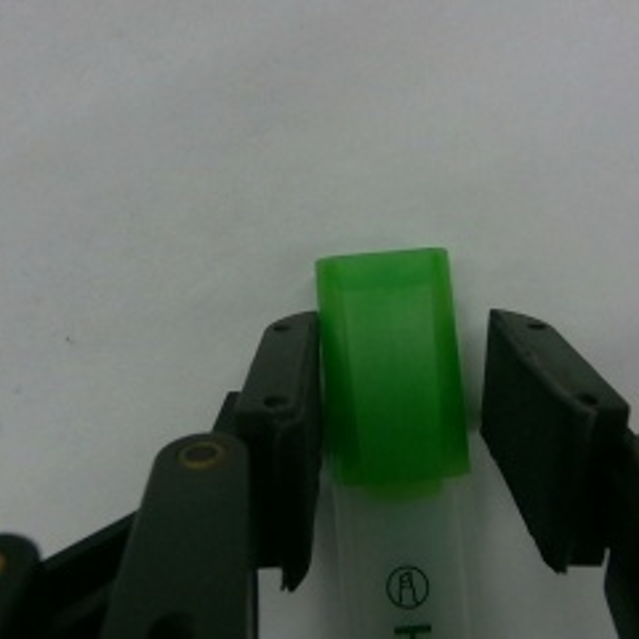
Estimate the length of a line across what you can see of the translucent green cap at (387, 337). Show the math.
True span ≈ 3.6 cm
Endpoints: (381, 253), (400, 484)
Span in the image = √((400 - 381)² + (484 - 253)²) = 232 px
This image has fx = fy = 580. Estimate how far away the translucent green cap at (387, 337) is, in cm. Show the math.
Distance from the camera = focal length × true span / span in the image = 580 × 3.6 / 232 = 9.0 cm
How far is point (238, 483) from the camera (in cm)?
6.0
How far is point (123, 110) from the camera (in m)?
0.117
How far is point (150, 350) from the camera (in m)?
0.115
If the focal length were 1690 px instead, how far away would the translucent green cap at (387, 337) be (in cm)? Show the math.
Distance from the camera = focal length × true span / span in the image = 1690 × 3.6 / 232 = 26.2 cm
